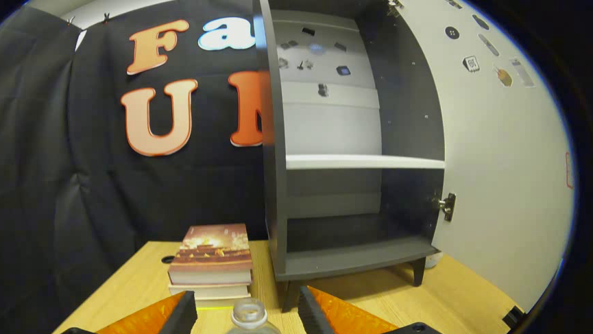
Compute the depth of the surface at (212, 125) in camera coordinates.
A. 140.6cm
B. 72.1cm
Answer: B.
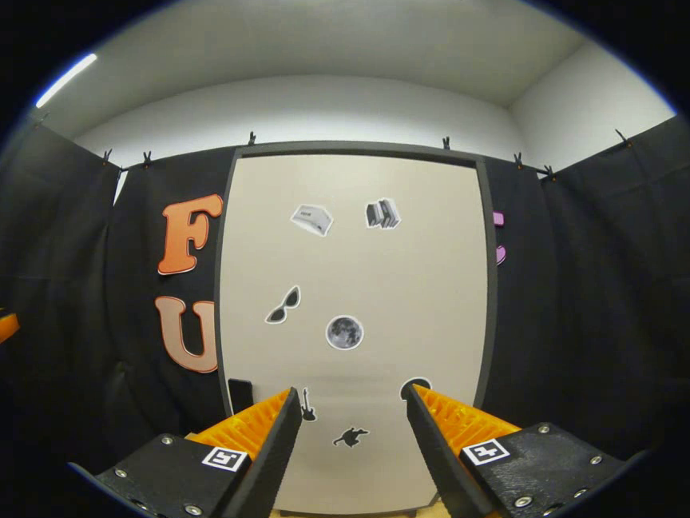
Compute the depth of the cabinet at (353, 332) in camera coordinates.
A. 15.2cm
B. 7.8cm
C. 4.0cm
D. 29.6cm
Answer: D.
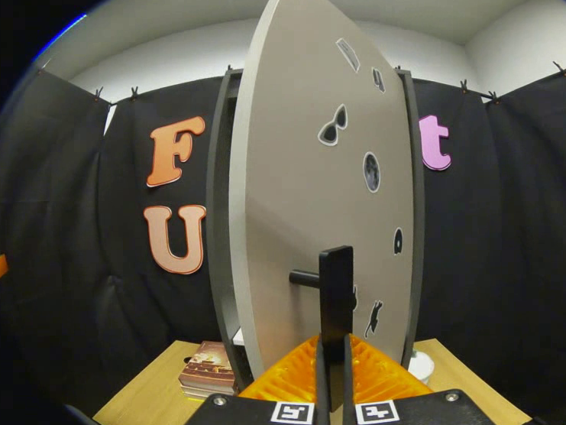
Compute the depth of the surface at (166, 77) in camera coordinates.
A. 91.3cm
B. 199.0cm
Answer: A.
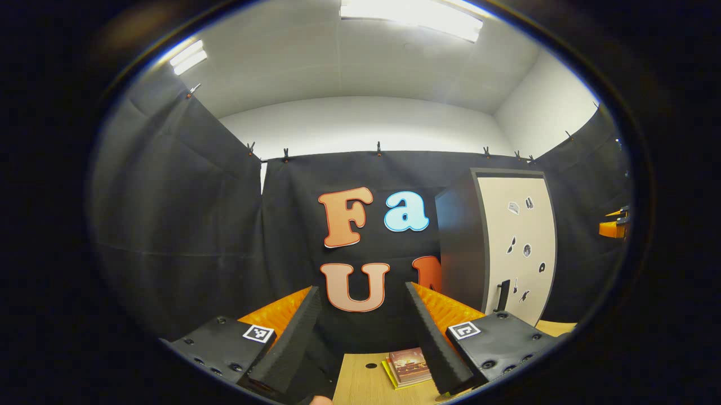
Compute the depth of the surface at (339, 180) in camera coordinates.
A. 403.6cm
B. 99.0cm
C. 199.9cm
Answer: B.
